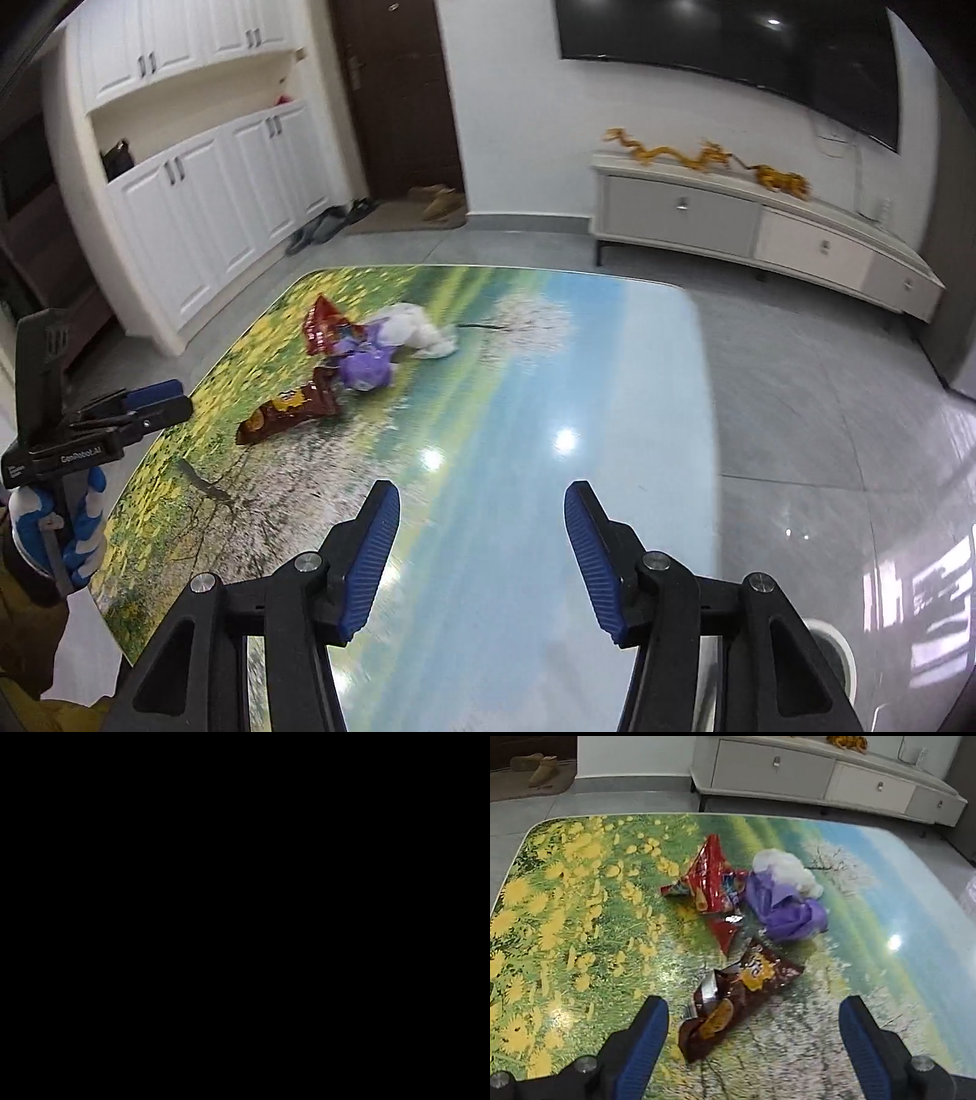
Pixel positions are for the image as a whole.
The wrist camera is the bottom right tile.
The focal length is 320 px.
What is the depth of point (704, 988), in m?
0.206
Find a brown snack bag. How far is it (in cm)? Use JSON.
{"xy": [739, 998], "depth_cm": 20.0}
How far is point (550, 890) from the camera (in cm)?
26.4
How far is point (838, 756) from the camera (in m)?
1.376
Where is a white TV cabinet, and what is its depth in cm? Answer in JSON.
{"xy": [827, 774], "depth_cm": 143.2}
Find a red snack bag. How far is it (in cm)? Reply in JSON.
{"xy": [707, 883], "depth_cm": 24.8}
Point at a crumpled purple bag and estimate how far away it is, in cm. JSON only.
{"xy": [785, 904], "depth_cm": 25.8}
